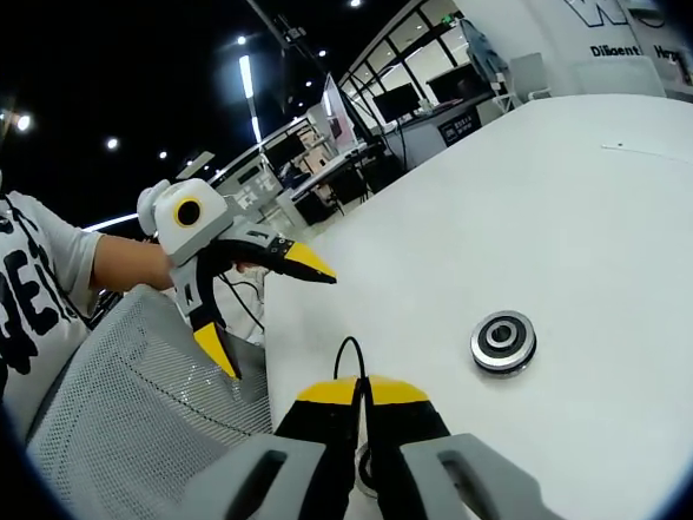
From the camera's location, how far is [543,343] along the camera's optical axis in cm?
11.5

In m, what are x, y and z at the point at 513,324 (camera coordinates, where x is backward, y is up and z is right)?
(-0.122, -0.039, 0.100)

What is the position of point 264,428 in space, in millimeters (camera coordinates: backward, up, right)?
(-191, -162, -80)

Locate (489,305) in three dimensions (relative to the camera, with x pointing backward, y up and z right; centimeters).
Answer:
(-16.8, -3.6, 11.0)

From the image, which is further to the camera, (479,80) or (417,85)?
(417,85)

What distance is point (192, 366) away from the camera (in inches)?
8.27

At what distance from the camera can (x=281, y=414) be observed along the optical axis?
19.3 centimetres

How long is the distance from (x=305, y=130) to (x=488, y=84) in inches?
148.47

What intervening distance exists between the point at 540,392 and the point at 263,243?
23.8cm

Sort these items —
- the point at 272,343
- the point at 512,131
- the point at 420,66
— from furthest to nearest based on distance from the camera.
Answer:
the point at 420,66, the point at 512,131, the point at 272,343

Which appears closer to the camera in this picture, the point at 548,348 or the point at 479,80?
the point at 548,348

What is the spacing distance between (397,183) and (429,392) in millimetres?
530

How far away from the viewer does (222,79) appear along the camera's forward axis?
2410mm

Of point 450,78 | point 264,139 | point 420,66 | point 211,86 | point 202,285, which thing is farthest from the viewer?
point 264,139

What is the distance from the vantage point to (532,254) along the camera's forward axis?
176 millimetres

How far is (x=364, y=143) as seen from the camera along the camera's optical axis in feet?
2.139

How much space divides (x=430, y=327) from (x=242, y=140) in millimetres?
5132

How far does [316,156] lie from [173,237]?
173.44 inches

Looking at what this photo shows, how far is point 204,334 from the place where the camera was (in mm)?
162

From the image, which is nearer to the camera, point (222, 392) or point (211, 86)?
point (222, 392)

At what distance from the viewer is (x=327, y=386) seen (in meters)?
0.090

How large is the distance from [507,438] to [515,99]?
247.9 centimetres

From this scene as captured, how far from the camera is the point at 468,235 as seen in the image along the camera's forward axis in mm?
257
